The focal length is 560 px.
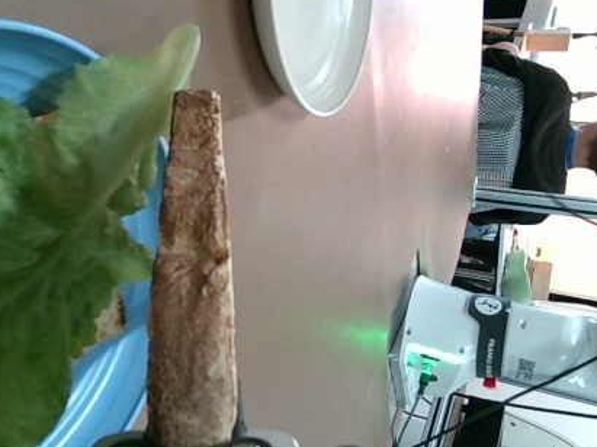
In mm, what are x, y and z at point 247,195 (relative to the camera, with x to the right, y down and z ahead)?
(-37, -20, 399)

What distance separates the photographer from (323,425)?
634mm

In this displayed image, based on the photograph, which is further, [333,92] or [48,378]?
[333,92]

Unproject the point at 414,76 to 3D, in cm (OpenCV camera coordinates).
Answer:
(16.3, -20.9, 80.6)

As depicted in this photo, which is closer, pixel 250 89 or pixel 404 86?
pixel 250 89

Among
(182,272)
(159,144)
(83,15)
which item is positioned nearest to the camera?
(182,272)

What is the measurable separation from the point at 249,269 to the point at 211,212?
281mm

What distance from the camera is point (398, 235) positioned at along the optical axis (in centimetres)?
84.0

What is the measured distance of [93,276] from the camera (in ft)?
0.598

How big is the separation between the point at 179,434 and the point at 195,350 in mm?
18

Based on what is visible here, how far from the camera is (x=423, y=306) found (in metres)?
0.904

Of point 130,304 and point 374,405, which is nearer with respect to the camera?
point 130,304

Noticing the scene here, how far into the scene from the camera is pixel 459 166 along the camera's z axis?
51.95 inches

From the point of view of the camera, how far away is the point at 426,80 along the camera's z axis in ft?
2.888

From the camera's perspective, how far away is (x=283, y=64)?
1.208 feet

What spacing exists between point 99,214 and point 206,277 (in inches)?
2.79

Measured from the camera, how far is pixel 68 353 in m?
0.174

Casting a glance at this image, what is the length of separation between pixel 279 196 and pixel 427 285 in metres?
0.545

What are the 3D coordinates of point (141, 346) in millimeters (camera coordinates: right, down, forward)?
(-79, 62, 279)

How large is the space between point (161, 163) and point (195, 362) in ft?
0.425

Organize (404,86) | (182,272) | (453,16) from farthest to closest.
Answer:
1. (453,16)
2. (404,86)
3. (182,272)

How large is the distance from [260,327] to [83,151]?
29.2cm

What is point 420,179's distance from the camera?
36.61 inches
